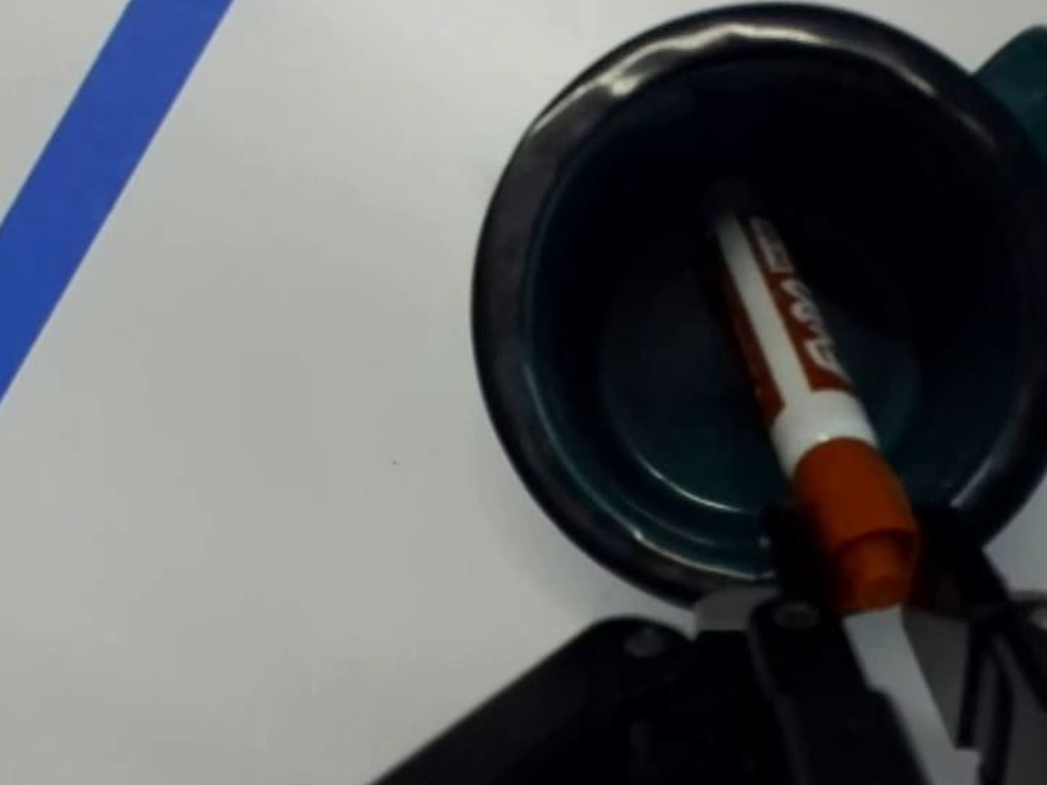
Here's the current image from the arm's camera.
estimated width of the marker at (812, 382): 1.7cm
